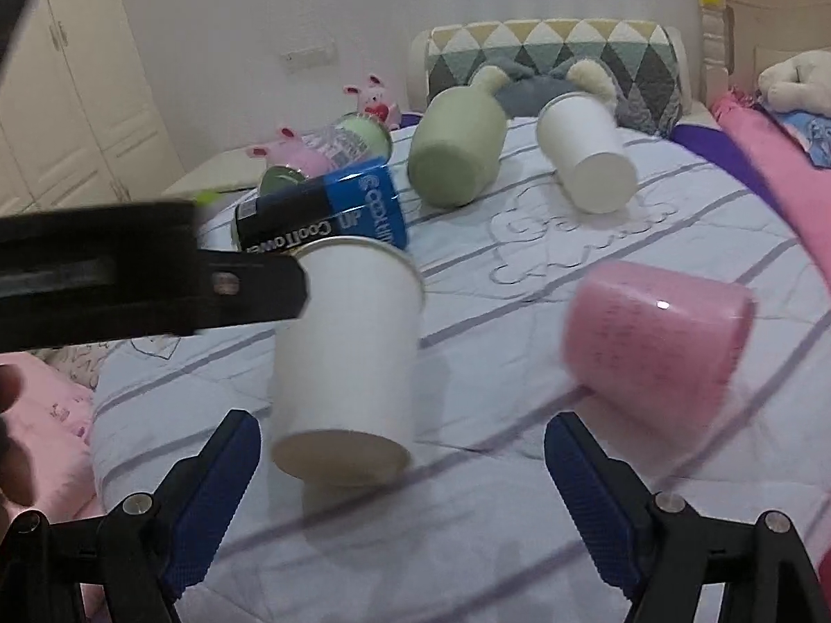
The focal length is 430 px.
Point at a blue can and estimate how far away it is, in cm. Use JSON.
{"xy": [352, 200], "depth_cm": 25.9}
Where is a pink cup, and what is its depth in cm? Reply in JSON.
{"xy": [652, 338], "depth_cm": 12.9}
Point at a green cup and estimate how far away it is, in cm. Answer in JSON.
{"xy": [460, 135], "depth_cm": 30.4}
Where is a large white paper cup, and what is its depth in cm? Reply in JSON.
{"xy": [340, 423], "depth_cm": 13.2}
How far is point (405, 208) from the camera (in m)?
0.342
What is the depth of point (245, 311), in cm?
9.0
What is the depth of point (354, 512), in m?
0.154
